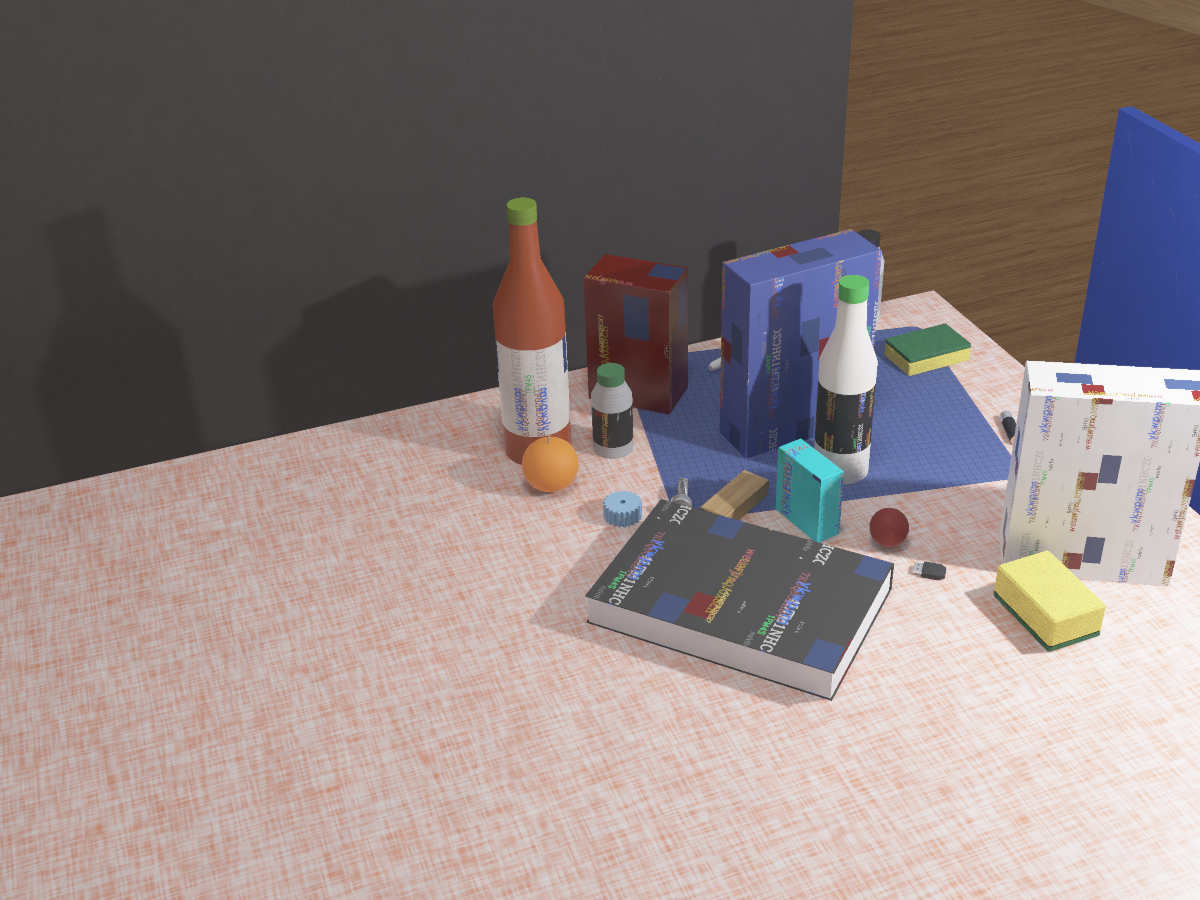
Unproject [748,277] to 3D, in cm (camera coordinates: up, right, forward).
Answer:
(17.9, 15.4, 153.4)

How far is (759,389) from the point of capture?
160.0 cm

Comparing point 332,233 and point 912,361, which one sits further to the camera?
point 332,233

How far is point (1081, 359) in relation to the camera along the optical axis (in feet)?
6.919

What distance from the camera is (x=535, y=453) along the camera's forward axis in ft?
5.174

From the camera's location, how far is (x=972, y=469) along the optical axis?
5.297 feet

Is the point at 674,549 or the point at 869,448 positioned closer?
the point at 674,549

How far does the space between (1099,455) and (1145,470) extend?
45 mm

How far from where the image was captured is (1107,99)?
180.36 inches

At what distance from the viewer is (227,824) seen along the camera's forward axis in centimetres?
123.6

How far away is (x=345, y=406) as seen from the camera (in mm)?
2056

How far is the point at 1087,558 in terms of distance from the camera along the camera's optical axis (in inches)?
56.76

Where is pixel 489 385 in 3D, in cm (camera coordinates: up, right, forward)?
(9.2, -15.8, 212.1)

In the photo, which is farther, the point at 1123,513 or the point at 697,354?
the point at 697,354

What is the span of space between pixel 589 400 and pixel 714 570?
385mm

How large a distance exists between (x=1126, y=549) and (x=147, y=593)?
96.5 cm

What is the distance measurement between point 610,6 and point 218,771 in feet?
3.565
